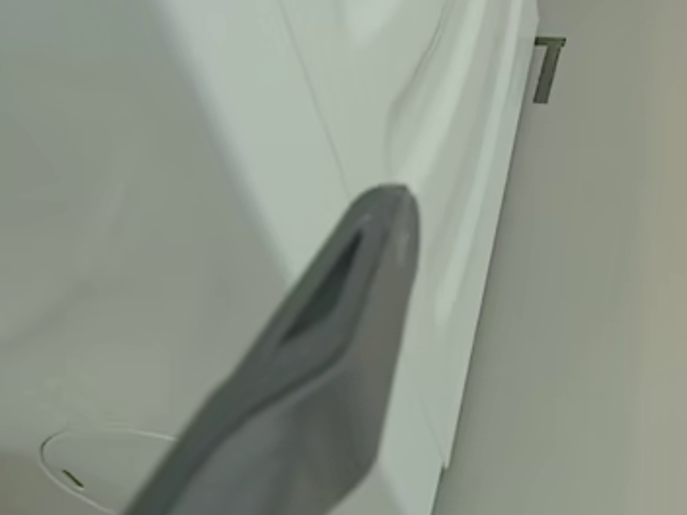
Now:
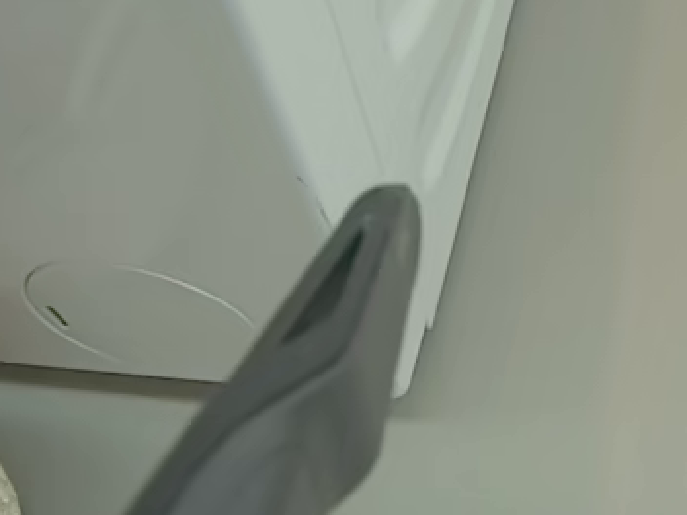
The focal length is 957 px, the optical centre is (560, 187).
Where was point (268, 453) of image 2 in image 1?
on the gripper
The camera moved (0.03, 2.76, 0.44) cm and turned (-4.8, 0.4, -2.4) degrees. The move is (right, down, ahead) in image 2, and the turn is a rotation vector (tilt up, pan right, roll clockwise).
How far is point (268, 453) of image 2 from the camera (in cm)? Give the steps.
Match in image 1: it moves with the camera, so can't triangulate
Depth ≈ 7.6 cm
